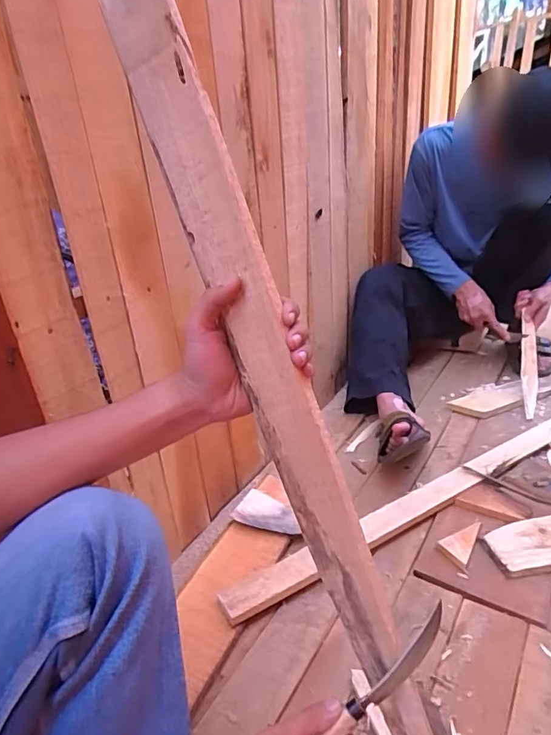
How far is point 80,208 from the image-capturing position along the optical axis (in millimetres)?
574

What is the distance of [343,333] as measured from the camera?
1258 millimetres

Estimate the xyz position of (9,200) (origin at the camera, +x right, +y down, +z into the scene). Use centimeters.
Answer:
(-28.5, -17.9, 50.2)

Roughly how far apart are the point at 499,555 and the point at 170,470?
55.9cm

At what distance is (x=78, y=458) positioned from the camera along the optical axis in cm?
38.9

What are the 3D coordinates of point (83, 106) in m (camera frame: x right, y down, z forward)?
(-0.224, -0.304, 0.550)

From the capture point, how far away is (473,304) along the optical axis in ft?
4.25

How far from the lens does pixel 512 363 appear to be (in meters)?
1.40

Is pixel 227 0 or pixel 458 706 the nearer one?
pixel 458 706

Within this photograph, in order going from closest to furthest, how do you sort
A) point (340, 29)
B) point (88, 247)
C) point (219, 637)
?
point (88, 247)
point (219, 637)
point (340, 29)

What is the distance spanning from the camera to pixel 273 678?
654 millimetres

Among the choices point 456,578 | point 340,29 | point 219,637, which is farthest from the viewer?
point 340,29

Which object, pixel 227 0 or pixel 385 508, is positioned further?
pixel 385 508

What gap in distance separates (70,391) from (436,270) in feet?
3.60

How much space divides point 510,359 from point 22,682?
1.41 m

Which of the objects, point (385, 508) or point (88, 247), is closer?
point (88, 247)

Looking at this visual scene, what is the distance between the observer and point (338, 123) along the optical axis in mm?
1067

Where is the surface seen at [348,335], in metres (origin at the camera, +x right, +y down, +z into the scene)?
(0.192, -0.085, 1.277)

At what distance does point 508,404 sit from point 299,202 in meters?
0.71

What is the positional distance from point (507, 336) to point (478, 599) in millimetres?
735

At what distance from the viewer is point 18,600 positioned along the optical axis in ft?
1.14

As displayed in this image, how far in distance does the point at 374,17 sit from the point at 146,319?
96.5 centimetres

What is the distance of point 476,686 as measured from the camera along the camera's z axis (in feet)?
2.08
